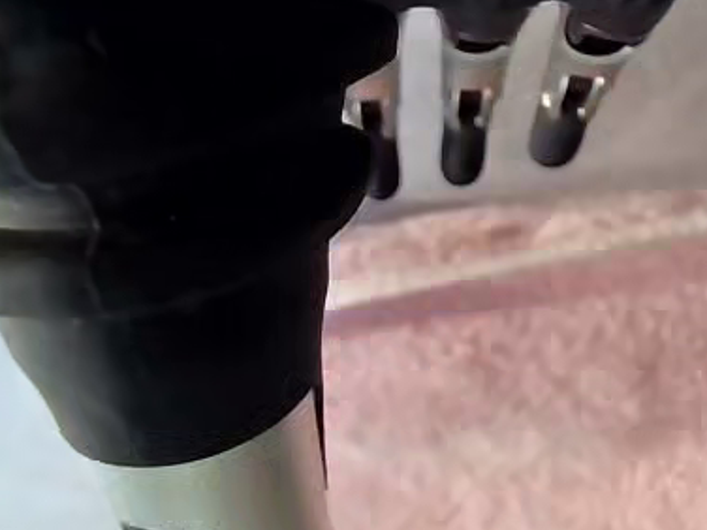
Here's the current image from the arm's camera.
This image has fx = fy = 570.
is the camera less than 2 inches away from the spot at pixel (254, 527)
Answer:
No.
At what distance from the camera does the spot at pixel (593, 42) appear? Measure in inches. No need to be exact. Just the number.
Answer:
5
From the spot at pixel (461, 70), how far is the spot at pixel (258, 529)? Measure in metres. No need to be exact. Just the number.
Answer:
0.12
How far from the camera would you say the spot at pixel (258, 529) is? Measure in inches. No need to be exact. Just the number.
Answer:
3
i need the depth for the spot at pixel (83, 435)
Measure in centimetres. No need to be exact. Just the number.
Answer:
7
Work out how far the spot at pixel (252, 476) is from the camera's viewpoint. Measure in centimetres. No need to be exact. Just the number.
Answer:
8
